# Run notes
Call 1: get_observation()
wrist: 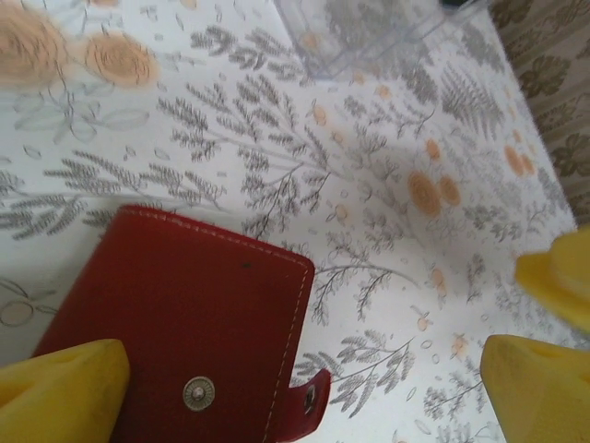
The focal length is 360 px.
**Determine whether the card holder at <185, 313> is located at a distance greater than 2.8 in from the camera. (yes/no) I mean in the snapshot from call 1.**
Yes

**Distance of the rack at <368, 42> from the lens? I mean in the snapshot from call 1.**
12.1 in

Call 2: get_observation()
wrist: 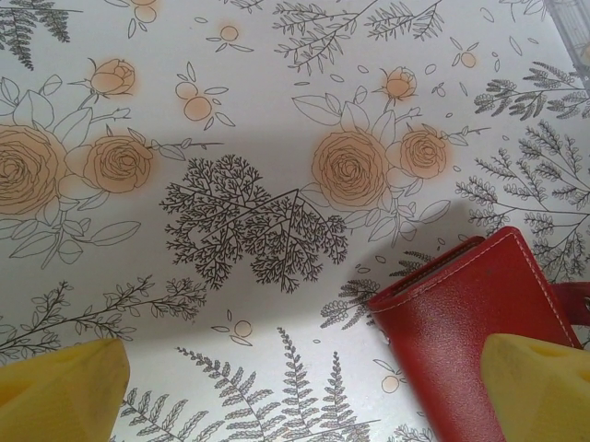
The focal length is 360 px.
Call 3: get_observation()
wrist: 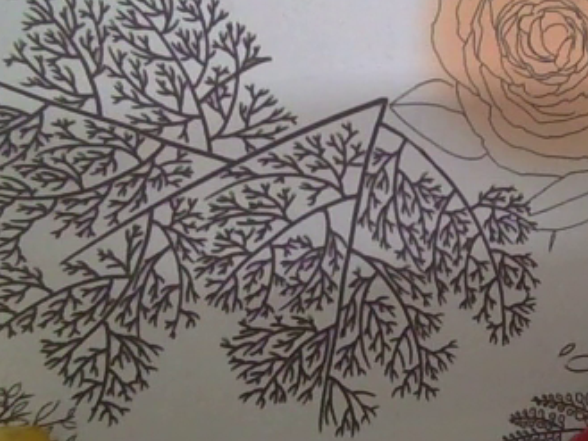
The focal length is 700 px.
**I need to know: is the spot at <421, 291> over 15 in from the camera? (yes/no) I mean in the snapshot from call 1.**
No

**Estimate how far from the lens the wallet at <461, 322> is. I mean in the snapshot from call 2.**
5.9 in

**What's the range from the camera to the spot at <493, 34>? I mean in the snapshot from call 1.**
21.5 in

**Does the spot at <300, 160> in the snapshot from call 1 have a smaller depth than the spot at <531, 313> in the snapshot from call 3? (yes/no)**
No

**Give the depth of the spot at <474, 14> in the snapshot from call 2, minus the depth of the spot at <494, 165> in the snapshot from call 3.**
4.1 in

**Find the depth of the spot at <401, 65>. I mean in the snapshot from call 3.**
4.0 in

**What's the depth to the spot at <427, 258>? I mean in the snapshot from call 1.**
10.0 in

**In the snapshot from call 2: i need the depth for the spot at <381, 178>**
7.1 in

